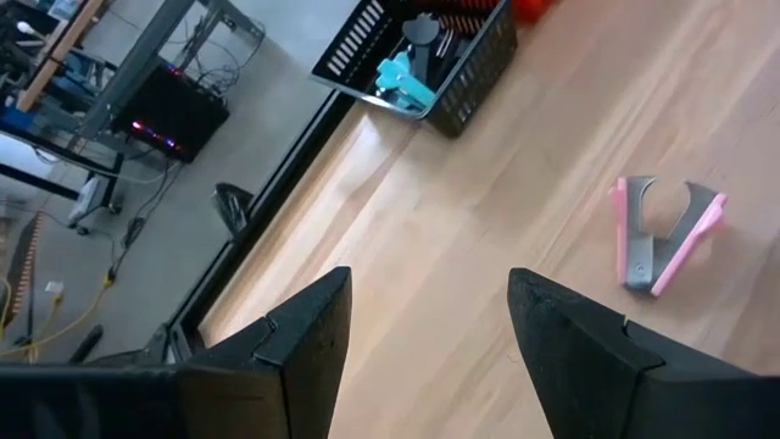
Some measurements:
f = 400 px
1. How far does the pink staple remover near 651,256 sit from the gripper fingertips, in centimetres?
Around 14.1 centimetres to the pink staple remover near 651,256.
2. Do you need to move left to be aligned with the black basket near 367,43?
Yes
3. in gripper-cam coordinates, is the black basket near 367,43 an up move or a down move?
Go up.
4. How far forward, along the gripper's axis, is the black basket near 367,43 from the tips of the jaws, in centimetres?
30.5 centimetres forward.
